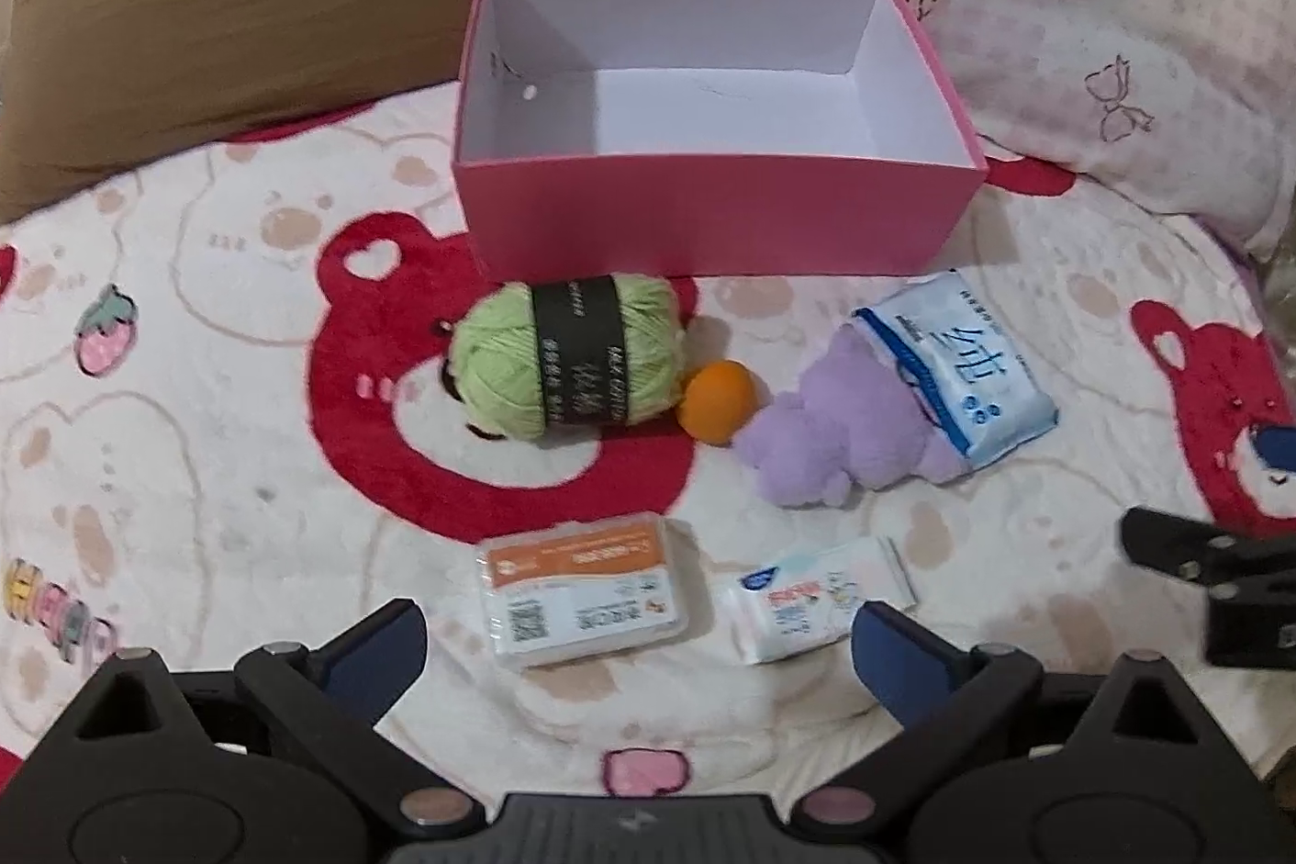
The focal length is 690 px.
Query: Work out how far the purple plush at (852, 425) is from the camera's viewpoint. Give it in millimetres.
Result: 336 millimetres
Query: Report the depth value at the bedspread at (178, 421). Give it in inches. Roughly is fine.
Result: 13 inches
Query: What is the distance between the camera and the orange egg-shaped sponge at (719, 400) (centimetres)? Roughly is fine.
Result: 34 centimetres
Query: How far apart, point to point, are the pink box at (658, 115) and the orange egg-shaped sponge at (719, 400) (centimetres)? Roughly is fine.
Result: 23 centimetres
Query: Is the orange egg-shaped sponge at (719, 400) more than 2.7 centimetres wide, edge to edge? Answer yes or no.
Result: Yes
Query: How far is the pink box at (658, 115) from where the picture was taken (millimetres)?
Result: 441 millimetres
